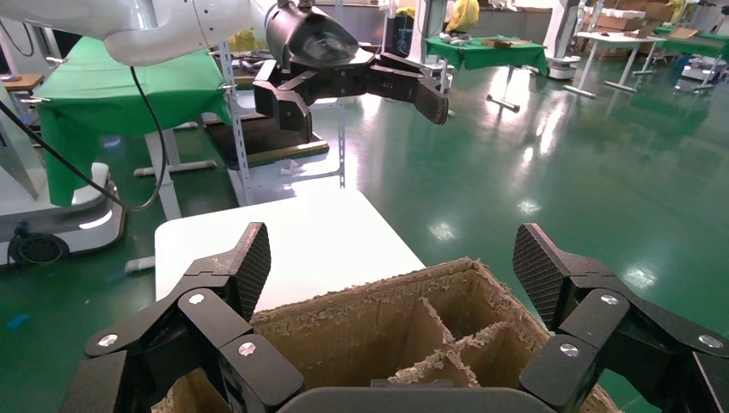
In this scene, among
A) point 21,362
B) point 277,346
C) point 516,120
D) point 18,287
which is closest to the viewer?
point 277,346

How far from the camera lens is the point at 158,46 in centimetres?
52.4

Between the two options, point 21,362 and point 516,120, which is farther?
point 516,120

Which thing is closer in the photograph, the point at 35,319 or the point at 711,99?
the point at 35,319

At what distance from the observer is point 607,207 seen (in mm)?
2600

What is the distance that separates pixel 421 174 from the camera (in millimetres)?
2828

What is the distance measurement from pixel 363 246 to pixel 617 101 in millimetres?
5136

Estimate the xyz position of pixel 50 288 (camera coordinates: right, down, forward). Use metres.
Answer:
(-1.396, 0.342, 1.633)

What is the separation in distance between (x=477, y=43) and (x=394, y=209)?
2.31 meters

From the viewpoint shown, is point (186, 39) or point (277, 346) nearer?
point (277, 346)

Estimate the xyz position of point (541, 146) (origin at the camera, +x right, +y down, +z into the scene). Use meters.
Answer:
(1.581, -0.584, 3.399)

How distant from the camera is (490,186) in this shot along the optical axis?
8.984ft

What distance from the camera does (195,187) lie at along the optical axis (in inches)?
93.88

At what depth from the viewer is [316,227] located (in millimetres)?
1029

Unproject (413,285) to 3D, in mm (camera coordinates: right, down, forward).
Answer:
(60, 96, 484)

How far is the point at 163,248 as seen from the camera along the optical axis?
2.985 feet

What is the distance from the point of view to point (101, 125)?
125.7 centimetres

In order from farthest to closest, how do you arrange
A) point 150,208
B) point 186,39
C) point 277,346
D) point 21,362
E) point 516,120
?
point 516,120, point 150,208, point 21,362, point 186,39, point 277,346

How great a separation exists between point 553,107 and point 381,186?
2.89 metres

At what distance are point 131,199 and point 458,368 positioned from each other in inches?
92.76

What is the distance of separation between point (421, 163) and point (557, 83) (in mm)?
3541

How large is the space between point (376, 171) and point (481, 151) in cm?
104.5

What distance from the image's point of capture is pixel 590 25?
546.8cm
